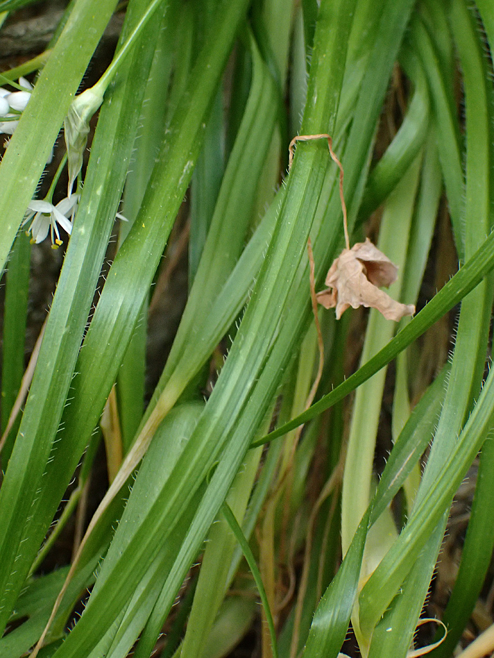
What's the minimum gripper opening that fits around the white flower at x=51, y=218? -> About 16 mm
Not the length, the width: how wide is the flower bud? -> About 6 mm
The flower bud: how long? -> About 27 mm
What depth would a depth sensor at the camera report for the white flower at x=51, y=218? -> About 209 mm
